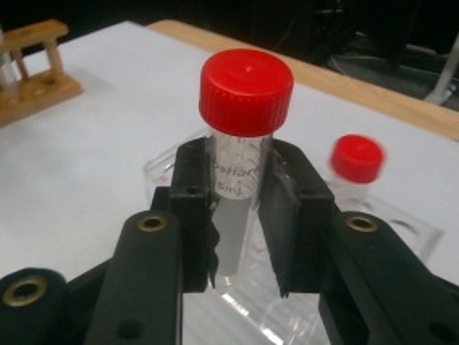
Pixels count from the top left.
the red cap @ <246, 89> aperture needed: 17 millimetres
